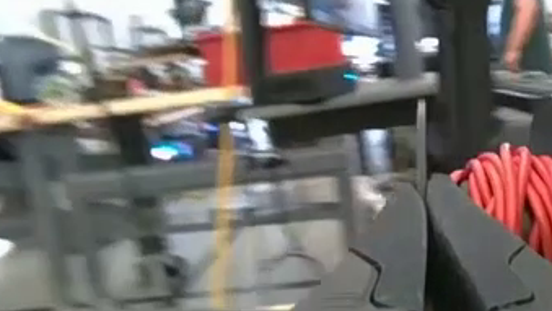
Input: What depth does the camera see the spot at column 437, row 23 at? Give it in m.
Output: About 0.412 m.
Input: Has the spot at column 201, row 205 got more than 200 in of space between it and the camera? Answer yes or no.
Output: No
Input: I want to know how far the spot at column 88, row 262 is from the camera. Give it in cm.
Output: Approximately 248.1 cm.
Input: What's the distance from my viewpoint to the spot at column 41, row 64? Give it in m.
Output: About 3.796 m from the camera.
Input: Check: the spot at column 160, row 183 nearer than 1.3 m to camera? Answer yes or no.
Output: No
